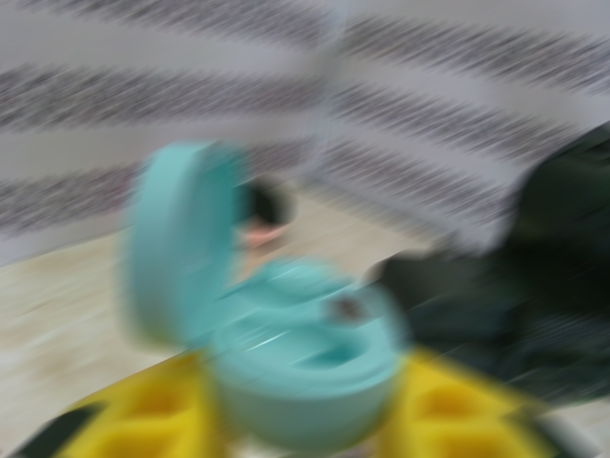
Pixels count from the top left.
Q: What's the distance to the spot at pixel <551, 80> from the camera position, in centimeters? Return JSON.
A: {"answer_cm": 62.6}
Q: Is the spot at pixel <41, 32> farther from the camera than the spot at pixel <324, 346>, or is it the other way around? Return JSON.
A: {"answer": "spot at pixel <41, 32>"}
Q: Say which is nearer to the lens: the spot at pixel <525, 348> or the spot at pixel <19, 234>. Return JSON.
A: {"answer": "spot at pixel <525, 348>"}
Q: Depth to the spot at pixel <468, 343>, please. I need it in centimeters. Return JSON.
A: {"answer_cm": 16.1}
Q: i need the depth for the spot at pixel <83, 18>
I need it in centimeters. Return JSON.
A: {"answer_cm": 45.6}
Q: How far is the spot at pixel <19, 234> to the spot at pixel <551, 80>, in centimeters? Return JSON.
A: {"answer_cm": 84.4}
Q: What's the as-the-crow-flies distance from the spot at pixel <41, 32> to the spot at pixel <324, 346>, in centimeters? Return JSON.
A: {"answer_cm": 52.9}
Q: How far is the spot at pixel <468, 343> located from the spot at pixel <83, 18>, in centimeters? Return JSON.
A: {"answer_cm": 54.6}
